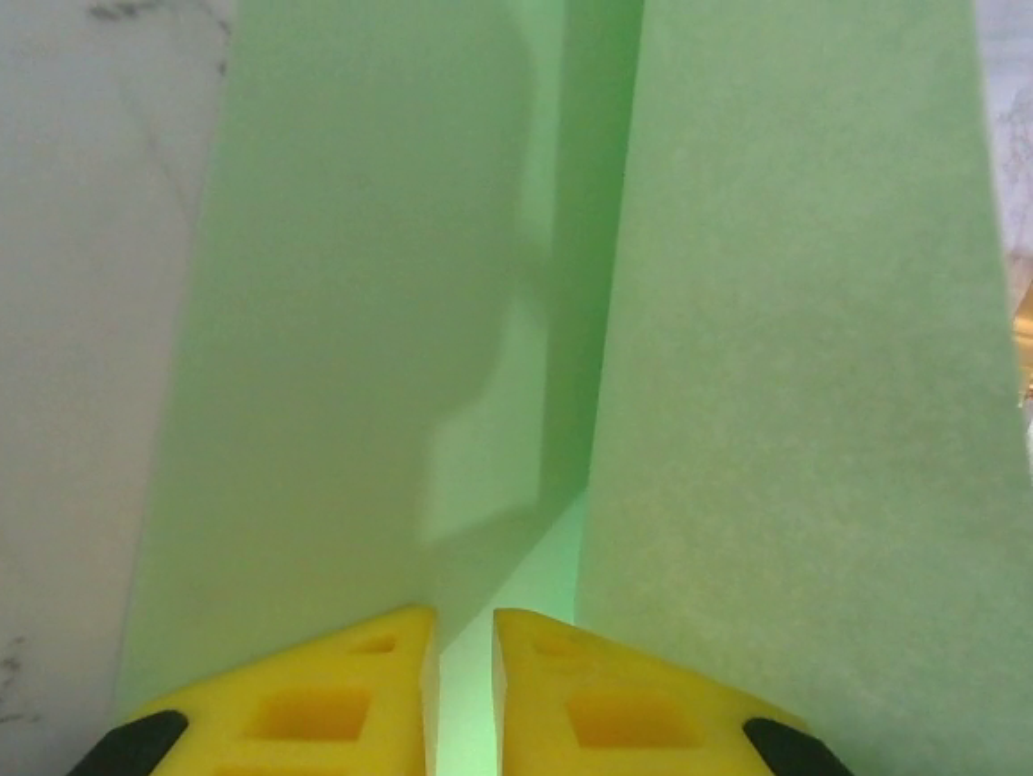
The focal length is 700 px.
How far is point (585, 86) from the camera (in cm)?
7.9
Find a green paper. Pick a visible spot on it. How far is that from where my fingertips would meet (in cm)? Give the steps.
Where the fingertips would meet: pixel (465, 644), depth ~ 9.5 cm
Green paper: pixel (812, 510), depth ~ 6.3 cm
Ahead = object depth - fingertip depth = 6.3 - 9.5 = -3.2 cm
Right of the fingertips ~ 3.1 cm
Down from the fingertips ~ -2.2 cm
Total distance = sqrt(ahead**2 + right**2 + down**2) = sqrt((-3.2)**2 + 3.1**2 + (-2.2)**2) = 5.0 cm
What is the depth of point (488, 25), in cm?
6.7
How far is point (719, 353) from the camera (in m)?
0.07
